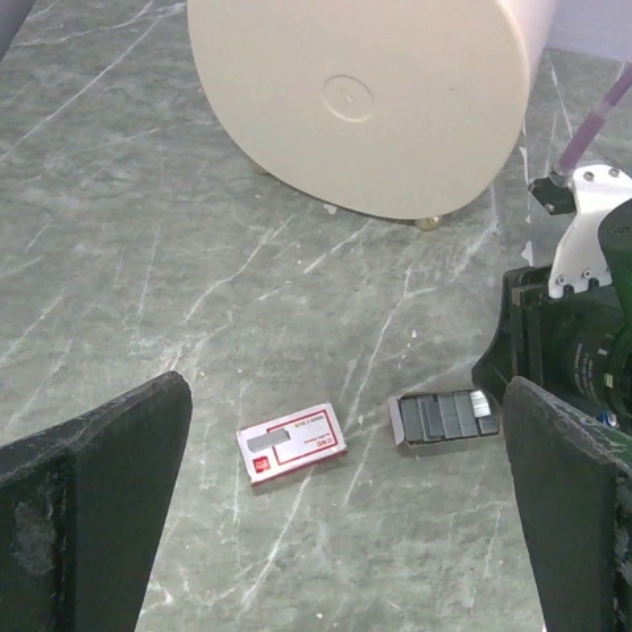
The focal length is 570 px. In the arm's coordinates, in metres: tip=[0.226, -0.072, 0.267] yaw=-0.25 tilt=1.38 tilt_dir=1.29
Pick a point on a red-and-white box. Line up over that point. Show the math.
Red-and-white box: at (293, 441)
Going straight down, the gripper lands at: (299, 529)
Offset right in the picture ≈ -0.008 m
Offset up in the picture ≈ 0.054 m
Picture right, in the arm's axes = (cos(yaw), sin(yaw)) = (cos(-0.25), sin(-0.25)) = (0.969, -0.247)
Picture up, in the arm's axes = (-sin(yaw), cos(yaw)) = (0.247, 0.969)
Move = offset right · picture right + offset up · picture up = -0.008 · (0.969, -0.247) + 0.054 · (0.247, 0.969) = (0.006, 0.054) m
Target = tip + move = (0.226, -0.072) + (0.006, 0.054) = (0.232, -0.018) m
Distance to move = √(0.006² + 0.054²) = 0.054 m
Lined up already (within 0.02 m)? 0.054 ≥ 0.02, so no
